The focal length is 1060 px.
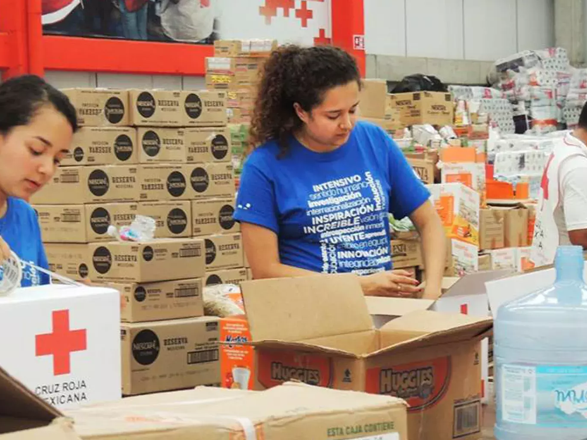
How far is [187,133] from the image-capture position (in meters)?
5.97

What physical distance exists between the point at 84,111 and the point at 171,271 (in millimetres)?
1182

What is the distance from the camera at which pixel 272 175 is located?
259 centimetres

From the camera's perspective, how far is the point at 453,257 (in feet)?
18.4

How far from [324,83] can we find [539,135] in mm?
9078

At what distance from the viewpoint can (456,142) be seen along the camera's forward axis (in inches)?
321

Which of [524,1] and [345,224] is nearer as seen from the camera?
[345,224]

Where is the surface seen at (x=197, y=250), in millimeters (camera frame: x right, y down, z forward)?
(-450, 144, 4971)

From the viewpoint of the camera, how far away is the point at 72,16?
8.26 meters

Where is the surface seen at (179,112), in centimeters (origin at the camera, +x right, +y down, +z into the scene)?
(-64, -60, 595)

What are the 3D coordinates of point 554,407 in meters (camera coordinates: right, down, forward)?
(0.36, 0.26, 1.46)

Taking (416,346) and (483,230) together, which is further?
(483,230)

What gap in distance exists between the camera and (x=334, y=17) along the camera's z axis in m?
10.3

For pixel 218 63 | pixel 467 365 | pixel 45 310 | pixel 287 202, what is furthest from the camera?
pixel 218 63

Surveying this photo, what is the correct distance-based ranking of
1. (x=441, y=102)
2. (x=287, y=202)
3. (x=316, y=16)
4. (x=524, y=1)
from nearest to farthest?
(x=287, y=202), (x=441, y=102), (x=316, y=16), (x=524, y=1)

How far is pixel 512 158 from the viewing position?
844 centimetres

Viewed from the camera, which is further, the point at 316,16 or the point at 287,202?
the point at 316,16

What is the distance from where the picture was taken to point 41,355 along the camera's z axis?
152 centimetres

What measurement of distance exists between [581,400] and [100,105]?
4.45 m

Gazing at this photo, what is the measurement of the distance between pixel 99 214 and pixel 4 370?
180 inches

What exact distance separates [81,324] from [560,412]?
0.70 m

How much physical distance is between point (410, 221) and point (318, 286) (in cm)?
335

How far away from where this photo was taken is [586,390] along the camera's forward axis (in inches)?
57.7
